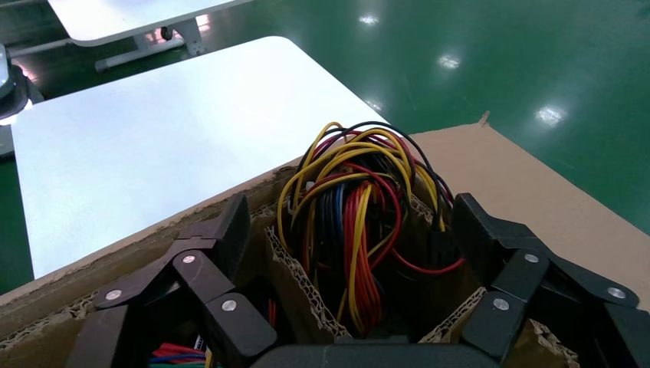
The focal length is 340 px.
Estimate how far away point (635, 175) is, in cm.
141.7
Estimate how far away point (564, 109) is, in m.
1.689
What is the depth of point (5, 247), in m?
1.099
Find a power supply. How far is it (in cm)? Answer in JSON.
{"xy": [359, 221], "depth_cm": 16.4}
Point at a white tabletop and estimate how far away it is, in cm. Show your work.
Location: (168, 129)
Edge pixels: (22, 198), (319, 64)
Size in the image = √((319 − 22)² + (198 − 64)²) = 326 px
True size ≈ 59.1 cm
Depth = focal length × true size ÷ size in the image = 340 × 59.1 ÷ 326 = 61.6 cm
